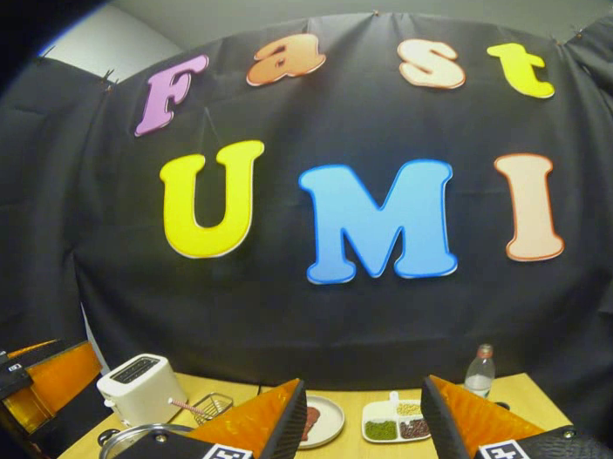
[request] What is the distance between the camera and the surface at (268, 185)? Round it.
[reply] about 0.66 m
[request] For this image, is the surface at (468, 289) less than 0.7 m away from the camera?
[reply] yes
[request] Depth of the surface at (350, 378) from the viewer? Round it.
[reply] about 0.61 m
[request] Which lies at a shorter distance from the camera: the surface at (204, 348) or the surface at (569, 190)?
[reply] the surface at (569, 190)
[request] Compute the norm of the vector from the surface at (268, 185) to the surface at (569, 190). Round it.
[reply] about 0.77 m
[request] Compute the norm of the vector from the surface at (350, 378) to the surface at (314, 306). Round it.
[reply] about 0.24 m
[request] How far off is the surface at (314, 306) from whoever took this picture? Round it.
[reply] about 0.63 m
